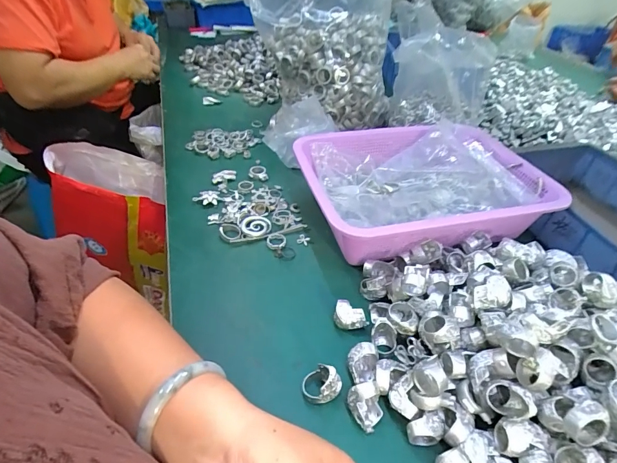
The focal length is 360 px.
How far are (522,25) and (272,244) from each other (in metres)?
1.078

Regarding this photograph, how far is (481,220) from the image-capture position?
0.392 metres

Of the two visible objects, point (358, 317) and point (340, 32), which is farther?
point (340, 32)

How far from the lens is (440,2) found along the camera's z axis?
1250mm

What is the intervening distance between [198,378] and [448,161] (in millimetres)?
415

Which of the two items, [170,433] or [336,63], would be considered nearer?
[170,433]

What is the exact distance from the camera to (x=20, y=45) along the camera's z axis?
64.3 cm

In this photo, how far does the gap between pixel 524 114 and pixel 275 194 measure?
1.888 ft

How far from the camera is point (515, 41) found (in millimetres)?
1095

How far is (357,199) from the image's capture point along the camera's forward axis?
1.571 feet

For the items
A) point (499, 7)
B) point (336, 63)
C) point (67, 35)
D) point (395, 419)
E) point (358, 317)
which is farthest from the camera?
point (499, 7)

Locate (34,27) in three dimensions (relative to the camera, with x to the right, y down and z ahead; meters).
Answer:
(-0.492, -0.366, 0.649)

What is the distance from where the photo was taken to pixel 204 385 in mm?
231

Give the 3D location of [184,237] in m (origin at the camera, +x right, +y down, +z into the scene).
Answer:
(-0.158, 0.008, 0.460)

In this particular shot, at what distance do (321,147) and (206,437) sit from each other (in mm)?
391

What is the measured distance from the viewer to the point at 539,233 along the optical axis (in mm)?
488

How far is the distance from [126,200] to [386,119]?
0.485 metres

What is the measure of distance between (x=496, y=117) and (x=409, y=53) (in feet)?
1.007

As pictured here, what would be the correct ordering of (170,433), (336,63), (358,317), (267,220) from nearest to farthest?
1. (170,433)
2. (358,317)
3. (267,220)
4. (336,63)

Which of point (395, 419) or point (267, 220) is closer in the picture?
point (395, 419)

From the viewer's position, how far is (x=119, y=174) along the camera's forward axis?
71.7 cm

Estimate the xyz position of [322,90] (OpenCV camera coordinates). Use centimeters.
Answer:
(2.2, -23.1, 59.2)

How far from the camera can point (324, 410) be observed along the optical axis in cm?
31.0
